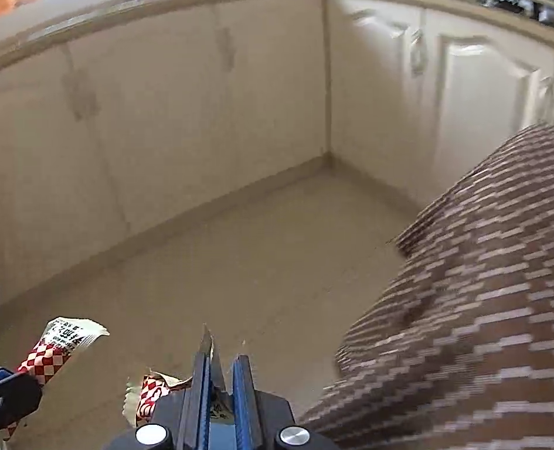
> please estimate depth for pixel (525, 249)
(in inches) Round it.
5 in
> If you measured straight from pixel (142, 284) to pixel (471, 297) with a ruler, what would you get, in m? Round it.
1.07 m
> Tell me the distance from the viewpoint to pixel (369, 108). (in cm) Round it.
121 cm
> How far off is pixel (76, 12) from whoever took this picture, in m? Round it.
1.07 m
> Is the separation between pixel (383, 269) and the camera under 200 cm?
Yes
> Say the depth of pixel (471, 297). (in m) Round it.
0.13 m
